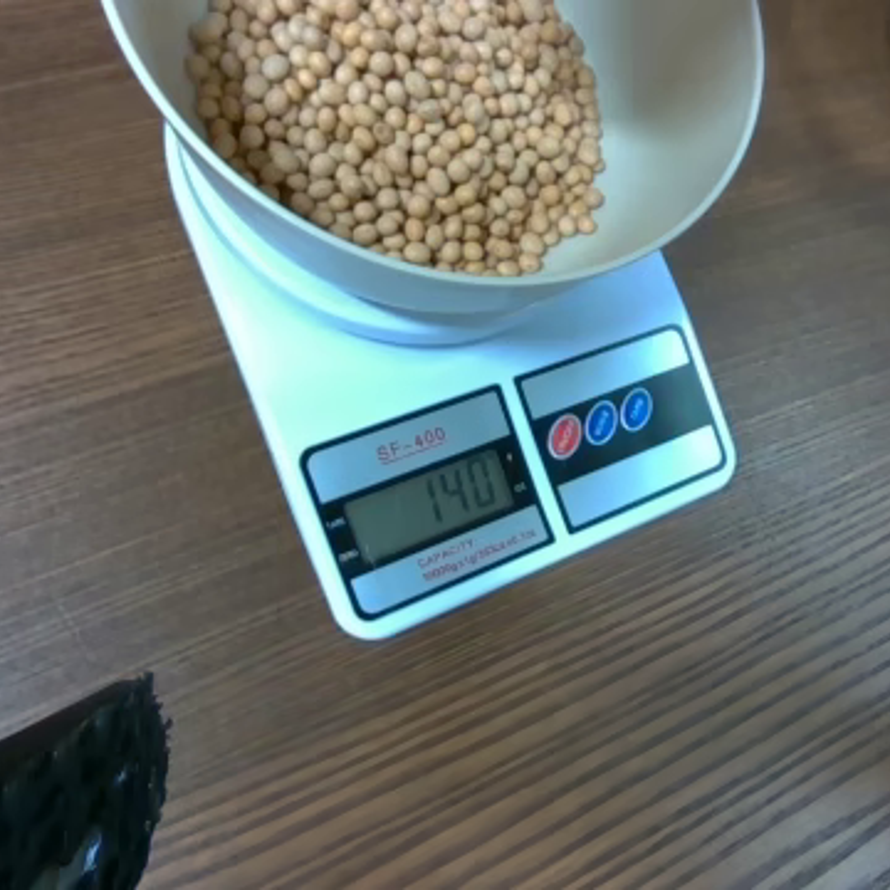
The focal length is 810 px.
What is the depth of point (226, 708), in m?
0.24
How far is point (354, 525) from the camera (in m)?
0.24
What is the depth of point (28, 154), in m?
0.25
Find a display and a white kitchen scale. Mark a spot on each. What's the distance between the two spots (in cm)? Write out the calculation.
Display: pixel (431, 505), depth ≈ 25.4 cm
White kitchen scale: pixel (485, 436), depth ≈ 26.2 cm
Offset in the image plane ≈ 2.8 cm
Depth offset = 26.2 - 25.4 = 0.8 cm
Straight-line distance = √(offset in the image plane² + depth offset²) = √(2.8² + 0.8²) = 2.9 cm
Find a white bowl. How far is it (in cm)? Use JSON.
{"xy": [671, 48], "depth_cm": 25.1}
